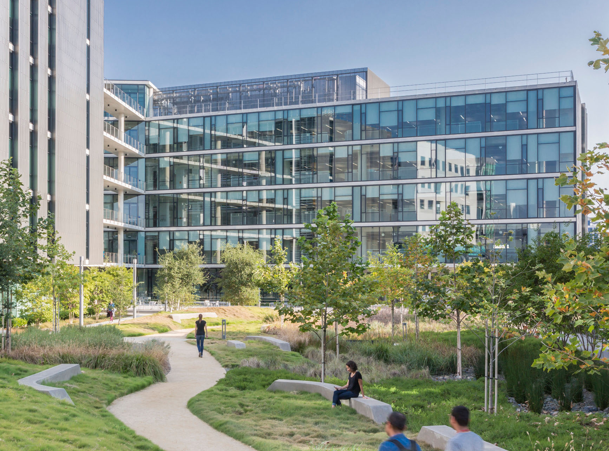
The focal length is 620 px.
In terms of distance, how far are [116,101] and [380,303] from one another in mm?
31516

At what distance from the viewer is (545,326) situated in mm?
10128

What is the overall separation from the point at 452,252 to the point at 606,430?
754cm

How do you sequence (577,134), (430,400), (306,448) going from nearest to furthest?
(306,448)
(430,400)
(577,134)

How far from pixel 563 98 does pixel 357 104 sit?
53.5 ft

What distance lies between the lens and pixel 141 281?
189 feet

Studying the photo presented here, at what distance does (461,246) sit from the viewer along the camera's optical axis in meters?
19.5

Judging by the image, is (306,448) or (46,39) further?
(46,39)

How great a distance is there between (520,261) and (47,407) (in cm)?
1550

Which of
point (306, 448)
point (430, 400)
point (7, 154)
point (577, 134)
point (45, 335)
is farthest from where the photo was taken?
point (577, 134)

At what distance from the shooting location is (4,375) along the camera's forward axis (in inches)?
543

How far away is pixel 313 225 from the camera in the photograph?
56.2 feet

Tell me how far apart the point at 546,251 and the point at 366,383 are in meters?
7.55

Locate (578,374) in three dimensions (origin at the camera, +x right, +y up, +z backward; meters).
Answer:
(7.03, -3.86, -16.51)

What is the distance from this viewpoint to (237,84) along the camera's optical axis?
62063 mm

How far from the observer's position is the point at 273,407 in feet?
44.0

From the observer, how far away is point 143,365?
1753 centimetres

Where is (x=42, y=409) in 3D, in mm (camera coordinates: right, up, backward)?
(-4723, -3313, -10737)

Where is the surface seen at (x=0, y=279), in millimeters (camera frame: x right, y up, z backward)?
(-7585, -1340, -14938)

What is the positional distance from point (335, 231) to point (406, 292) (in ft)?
26.9

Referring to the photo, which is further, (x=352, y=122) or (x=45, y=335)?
(x=352, y=122)

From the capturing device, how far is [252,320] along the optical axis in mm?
39728

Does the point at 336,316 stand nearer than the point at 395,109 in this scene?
Yes
